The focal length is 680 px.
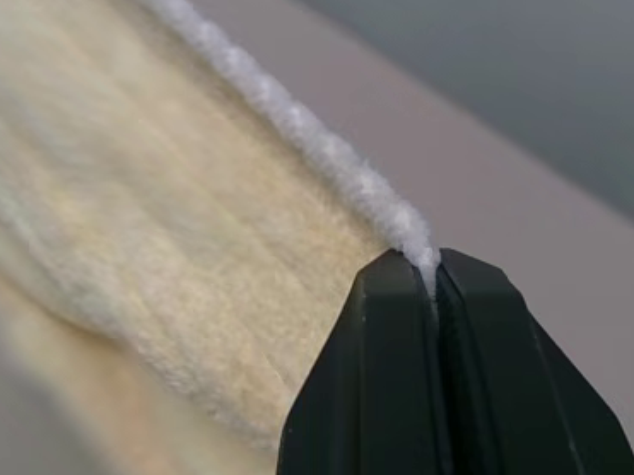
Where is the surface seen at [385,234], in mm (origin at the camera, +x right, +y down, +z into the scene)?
(11, 0, 108)

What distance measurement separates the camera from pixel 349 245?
0.102 m

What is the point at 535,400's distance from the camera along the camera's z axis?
6.6cm

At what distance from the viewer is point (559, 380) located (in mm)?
70

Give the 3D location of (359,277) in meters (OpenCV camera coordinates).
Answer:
(0.006, 0.005, 0.088)

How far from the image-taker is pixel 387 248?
10.4 centimetres

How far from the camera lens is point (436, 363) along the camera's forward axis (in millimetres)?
73

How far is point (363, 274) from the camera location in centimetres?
8.9

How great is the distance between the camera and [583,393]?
6.9cm

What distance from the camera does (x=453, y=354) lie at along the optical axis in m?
0.073

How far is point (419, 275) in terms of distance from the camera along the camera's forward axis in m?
0.088

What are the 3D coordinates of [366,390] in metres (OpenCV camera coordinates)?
(0.005, 0.015, 0.067)
